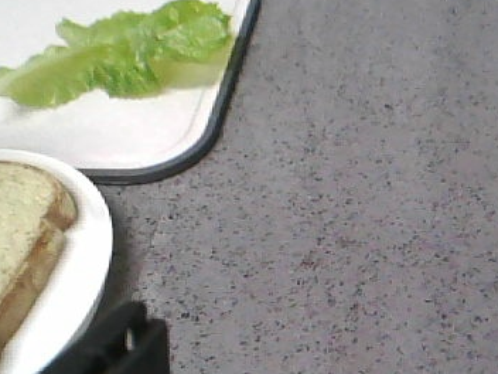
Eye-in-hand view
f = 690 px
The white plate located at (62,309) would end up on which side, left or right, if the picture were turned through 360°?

left

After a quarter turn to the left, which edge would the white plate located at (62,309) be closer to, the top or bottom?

bottom

